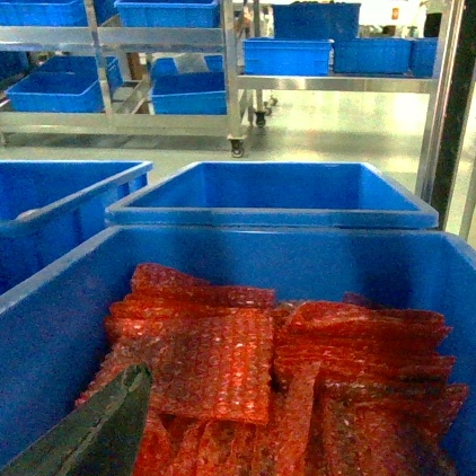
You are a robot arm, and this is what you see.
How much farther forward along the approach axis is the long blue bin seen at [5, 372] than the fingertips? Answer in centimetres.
~12.9 centimetres
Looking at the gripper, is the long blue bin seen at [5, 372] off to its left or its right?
Left
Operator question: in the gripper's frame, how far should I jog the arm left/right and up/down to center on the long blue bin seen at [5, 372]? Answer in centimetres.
18.5 centimetres left, 11.6 centimetres down
